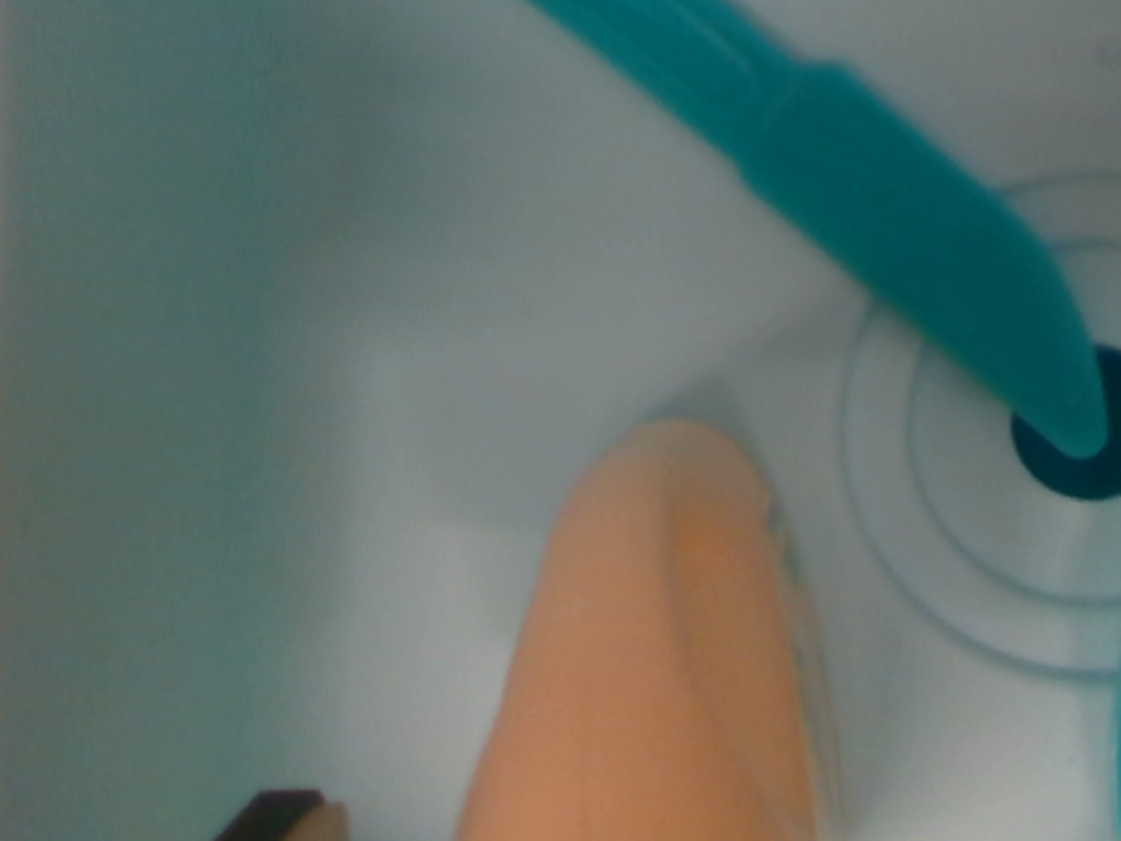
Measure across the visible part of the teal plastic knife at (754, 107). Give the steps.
True size ≈ 1.4 cm
Edges: (718, 151), (796, 57)
Size in the image = √((796 − 718)² + (151 − 57)²) = 122 px
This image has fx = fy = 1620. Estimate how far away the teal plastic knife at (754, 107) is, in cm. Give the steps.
Distance = focal length × true size / size in the image = 1620 × 1.4 / 122 = 18.6 cm
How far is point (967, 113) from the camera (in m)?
0.18
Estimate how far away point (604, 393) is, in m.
0.19
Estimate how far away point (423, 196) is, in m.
0.19
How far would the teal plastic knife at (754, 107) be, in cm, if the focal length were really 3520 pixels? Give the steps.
Distance = focal length × true size / size in the image = 3520 × 1.4 / 122 = 40.4 cm
